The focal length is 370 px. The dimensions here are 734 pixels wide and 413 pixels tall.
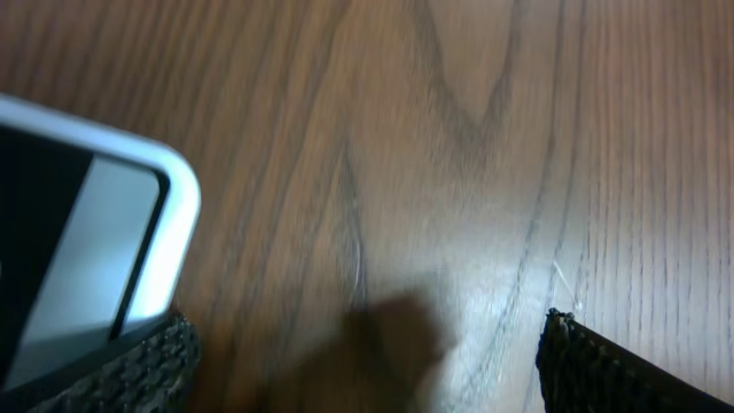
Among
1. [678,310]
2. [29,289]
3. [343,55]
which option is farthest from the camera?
[678,310]

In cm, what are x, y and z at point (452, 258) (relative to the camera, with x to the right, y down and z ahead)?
(2.8, 1.7, 12.6)

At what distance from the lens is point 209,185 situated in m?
0.11

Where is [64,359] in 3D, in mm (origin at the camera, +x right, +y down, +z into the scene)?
(-66, 33, 80)

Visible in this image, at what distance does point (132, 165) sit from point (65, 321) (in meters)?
0.04

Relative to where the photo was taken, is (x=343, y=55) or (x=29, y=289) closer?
(x=29, y=289)

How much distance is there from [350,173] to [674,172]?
0.14 meters

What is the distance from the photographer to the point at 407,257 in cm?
12.2

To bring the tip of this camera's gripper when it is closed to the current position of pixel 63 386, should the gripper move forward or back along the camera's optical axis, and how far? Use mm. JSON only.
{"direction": "back", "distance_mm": 35}

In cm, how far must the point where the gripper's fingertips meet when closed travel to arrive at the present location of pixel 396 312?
2.4

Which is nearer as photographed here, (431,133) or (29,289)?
(29,289)

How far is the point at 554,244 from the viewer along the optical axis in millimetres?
137

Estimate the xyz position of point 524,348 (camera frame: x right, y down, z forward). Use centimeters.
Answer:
(5.3, 4.9, 12.8)

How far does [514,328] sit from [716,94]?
0.16m

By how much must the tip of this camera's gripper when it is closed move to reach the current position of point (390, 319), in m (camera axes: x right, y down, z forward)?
(0.008, 0.002, 0.022)

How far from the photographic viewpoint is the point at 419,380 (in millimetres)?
116

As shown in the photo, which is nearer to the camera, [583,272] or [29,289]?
[29,289]

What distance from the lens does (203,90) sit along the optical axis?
11.3cm

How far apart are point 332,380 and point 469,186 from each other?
0.256 feet

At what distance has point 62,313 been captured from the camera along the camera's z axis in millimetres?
80

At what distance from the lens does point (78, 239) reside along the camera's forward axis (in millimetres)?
83

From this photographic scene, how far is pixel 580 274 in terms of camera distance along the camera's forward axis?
0.14 meters

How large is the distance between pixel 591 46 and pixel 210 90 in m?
0.15

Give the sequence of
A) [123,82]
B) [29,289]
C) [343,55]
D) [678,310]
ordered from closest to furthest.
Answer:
[29,289] < [123,82] < [343,55] < [678,310]

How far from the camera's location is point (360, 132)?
0.408 feet

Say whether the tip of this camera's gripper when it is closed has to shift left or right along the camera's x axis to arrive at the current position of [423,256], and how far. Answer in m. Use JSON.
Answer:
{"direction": "right", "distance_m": 0.019}

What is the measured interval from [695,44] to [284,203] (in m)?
0.21
